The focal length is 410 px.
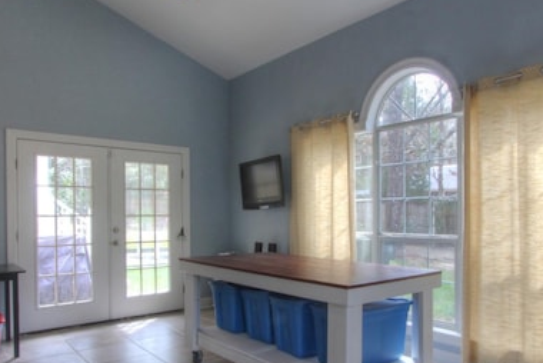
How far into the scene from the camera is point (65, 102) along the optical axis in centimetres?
460

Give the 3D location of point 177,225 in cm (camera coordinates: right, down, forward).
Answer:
(-117, 57, 525)

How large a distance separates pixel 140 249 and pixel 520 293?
3971 millimetres

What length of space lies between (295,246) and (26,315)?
2831 mm

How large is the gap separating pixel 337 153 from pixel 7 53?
3393 mm

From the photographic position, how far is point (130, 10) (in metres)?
4.92

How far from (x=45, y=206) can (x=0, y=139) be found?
2.47 feet

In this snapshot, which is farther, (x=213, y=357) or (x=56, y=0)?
(x=56, y=0)

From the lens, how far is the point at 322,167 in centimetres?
422

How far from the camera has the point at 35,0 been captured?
4.53 metres

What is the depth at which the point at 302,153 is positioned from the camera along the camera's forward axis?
4.48 metres

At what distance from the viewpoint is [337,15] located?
4039 millimetres

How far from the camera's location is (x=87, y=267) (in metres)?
4.59

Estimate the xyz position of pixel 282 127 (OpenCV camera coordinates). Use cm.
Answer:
(14, -61, 493)

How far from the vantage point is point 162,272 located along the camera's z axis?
5.08 meters

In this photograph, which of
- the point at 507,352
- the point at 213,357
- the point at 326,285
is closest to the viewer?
the point at 326,285

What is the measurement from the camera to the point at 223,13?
4.51 metres

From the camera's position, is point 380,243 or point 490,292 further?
point 380,243

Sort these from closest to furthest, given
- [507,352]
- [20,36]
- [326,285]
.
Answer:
[326,285], [507,352], [20,36]

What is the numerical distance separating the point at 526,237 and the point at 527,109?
0.85 meters

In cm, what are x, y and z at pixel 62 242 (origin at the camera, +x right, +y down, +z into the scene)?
(-221, 66, 446)

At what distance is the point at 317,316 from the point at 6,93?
12.6 ft

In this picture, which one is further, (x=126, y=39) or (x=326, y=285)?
(x=126, y=39)
